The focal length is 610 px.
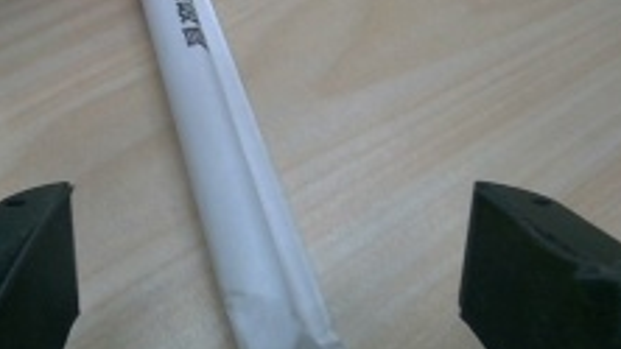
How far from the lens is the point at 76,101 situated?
14.0 centimetres

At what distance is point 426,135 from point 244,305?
0.215 ft

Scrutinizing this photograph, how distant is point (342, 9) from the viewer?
0.17 metres

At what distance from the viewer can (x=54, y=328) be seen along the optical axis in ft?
0.27

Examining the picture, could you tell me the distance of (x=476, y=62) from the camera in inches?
6.61

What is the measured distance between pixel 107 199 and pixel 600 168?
0.12m

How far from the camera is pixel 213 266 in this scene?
0.12 m

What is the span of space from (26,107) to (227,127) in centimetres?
4.9

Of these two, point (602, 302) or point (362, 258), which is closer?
point (602, 302)

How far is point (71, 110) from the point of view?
139 millimetres

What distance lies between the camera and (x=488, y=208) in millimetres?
94

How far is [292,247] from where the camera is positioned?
0.13 meters

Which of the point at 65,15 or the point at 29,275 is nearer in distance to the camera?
the point at 29,275

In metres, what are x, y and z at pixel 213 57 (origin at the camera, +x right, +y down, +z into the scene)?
(-0.024, -0.029, 0.149)

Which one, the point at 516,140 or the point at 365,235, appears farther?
the point at 516,140

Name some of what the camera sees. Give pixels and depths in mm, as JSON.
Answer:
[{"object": "straw", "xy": [227, 146], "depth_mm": 136}]

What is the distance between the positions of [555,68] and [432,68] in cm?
3.4

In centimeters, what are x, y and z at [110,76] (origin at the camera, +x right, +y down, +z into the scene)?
(-5.0, -2.4, 14.6)
